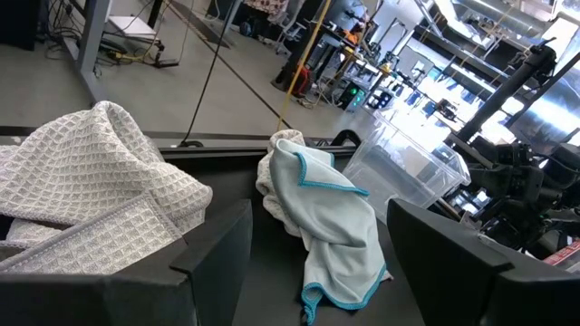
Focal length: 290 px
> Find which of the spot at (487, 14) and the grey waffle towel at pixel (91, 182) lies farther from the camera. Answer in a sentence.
Of the pair the spot at (487, 14) and the grey waffle towel at pixel (91, 182), the one farther out is the spot at (487, 14).
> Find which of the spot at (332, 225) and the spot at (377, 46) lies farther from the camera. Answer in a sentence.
Of the pair the spot at (332, 225) and the spot at (377, 46), the one farther out is the spot at (377, 46).
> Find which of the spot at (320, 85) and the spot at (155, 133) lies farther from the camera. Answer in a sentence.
Of the pair the spot at (320, 85) and the spot at (155, 133), the one farther out is the spot at (320, 85).
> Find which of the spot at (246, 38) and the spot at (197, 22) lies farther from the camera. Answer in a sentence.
Of the pair the spot at (246, 38) and the spot at (197, 22), the one farther out is the spot at (246, 38).
